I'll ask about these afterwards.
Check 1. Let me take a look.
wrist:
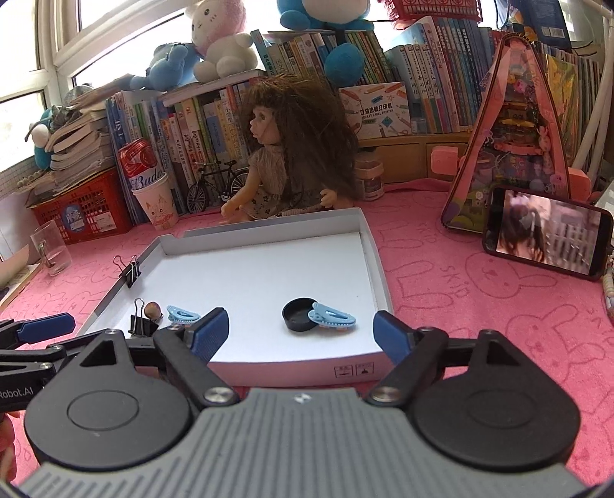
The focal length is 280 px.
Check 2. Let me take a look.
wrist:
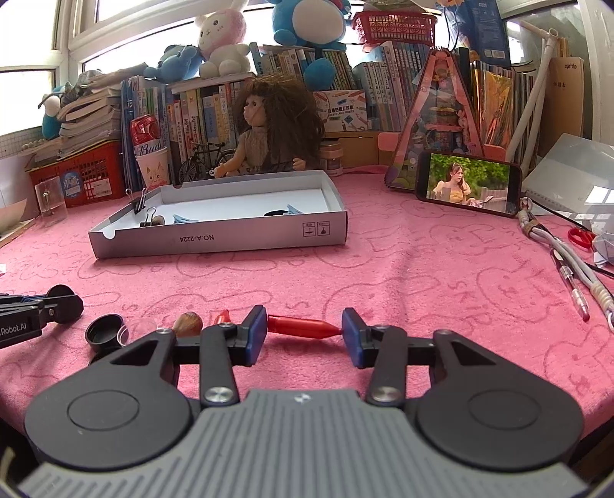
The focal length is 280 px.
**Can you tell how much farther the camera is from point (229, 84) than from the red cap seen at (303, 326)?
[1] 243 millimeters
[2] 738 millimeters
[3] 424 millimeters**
[3] 424 millimeters

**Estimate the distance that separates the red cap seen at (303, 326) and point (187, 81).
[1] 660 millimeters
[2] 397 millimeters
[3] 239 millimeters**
[1] 660 millimeters

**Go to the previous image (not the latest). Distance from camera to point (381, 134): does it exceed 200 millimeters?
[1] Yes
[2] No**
[1] Yes

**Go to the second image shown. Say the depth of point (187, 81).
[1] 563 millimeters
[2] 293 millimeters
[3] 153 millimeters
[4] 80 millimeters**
[1] 563 millimeters

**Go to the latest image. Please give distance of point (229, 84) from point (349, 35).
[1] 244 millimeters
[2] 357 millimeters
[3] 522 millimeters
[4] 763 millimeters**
[2] 357 millimeters

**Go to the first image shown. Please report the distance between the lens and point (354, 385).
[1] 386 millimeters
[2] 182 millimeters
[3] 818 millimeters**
[2] 182 millimeters

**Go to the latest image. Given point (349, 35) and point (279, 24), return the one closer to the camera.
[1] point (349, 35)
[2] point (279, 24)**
[2] point (279, 24)

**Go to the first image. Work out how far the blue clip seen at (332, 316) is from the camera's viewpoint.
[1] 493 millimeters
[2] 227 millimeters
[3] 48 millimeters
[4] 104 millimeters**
[2] 227 millimeters

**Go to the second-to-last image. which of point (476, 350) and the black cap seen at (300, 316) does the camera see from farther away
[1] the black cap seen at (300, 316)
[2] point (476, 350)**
[1] the black cap seen at (300, 316)

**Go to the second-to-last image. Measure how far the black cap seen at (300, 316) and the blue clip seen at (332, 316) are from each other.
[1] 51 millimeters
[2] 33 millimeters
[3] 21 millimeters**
[2] 33 millimeters

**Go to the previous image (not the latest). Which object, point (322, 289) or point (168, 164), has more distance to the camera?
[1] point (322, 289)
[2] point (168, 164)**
[2] point (168, 164)

